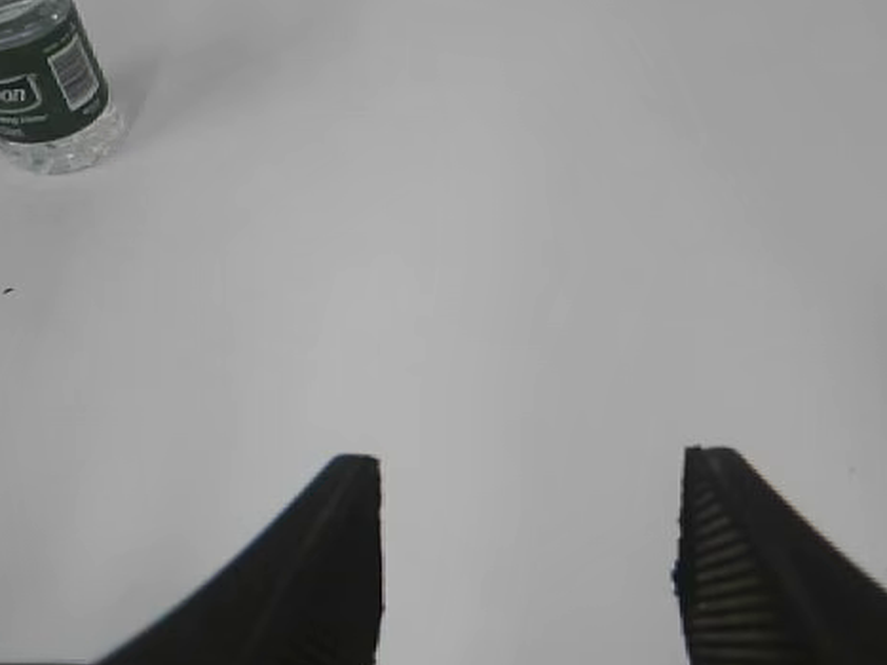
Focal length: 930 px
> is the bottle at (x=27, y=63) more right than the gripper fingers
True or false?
false
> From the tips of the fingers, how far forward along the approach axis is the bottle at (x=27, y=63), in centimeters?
34.9 cm
